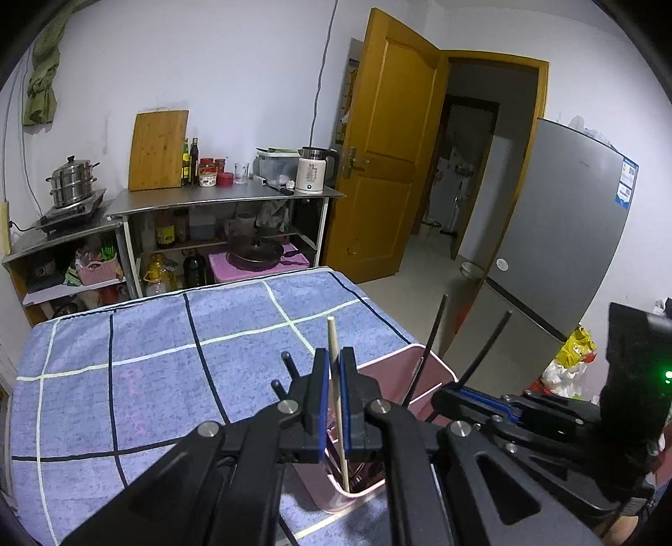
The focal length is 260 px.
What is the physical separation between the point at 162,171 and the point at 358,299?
125.7cm

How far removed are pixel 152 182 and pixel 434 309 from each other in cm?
206.0

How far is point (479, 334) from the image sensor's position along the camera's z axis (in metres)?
1.082

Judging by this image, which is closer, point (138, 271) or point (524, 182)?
point (524, 182)

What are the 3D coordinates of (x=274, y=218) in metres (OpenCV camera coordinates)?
(-0.344, -0.422, 1.484)

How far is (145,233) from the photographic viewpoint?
3.543ft

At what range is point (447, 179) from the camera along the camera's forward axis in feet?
10.739

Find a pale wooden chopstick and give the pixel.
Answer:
(332, 336)

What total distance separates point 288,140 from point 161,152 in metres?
0.786

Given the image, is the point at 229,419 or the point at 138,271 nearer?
the point at 229,419

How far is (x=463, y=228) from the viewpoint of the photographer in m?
2.748

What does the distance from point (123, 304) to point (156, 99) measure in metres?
1.244

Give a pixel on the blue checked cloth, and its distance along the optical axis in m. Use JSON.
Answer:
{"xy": [147, 357], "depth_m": 0.319}

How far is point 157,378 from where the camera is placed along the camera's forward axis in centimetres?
29.6

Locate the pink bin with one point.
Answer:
[420, 357]

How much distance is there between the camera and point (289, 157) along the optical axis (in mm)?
1255

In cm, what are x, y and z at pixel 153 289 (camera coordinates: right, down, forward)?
(-96.1, 0.3, 114.7)

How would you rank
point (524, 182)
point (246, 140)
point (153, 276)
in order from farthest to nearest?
point (246, 140), point (153, 276), point (524, 182)

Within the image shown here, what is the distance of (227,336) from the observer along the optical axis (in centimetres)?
39.8

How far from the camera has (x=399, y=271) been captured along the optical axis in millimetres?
2300
